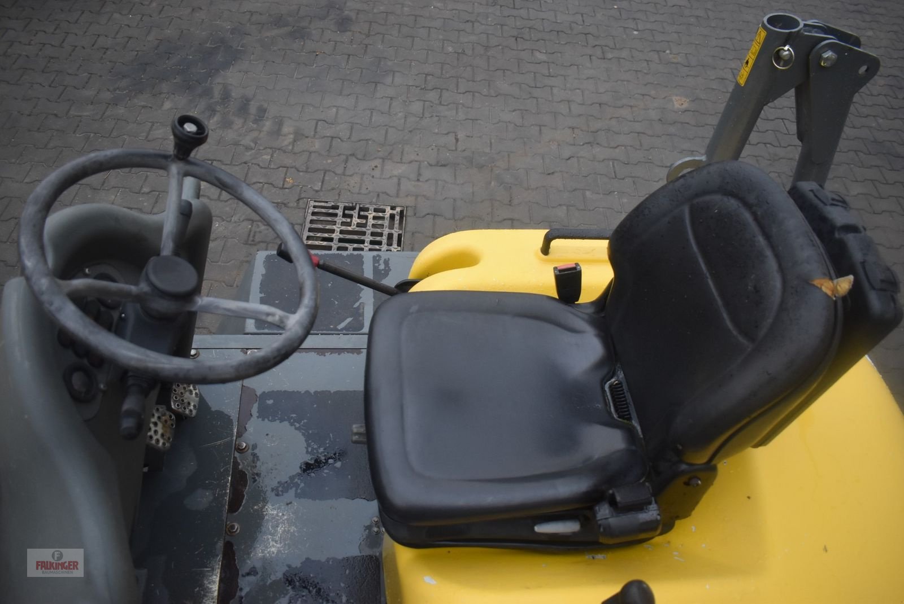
Q: How wide is the control lever at pixel x=134, y=405, for grasping purposes? Tell me briefly.
A: Close to 0.028 m.
Q: What's the steering wheel at pixel x=165, y=267's width? Tell me briefly.
A: Approximately 0.381 m.
Q: Which is the far one, the metal tube at pixel x=753, y=87 or the control lever at pixel x=134, y=405? Tell me briefly.
A: My answer is the metal tube.
Q: Between the control lever at pixel x=134, y=405 and the steering wheel at pixel x=165, y=267, what's the distance? Tell me briefly.
A: About 0.179 m apart.
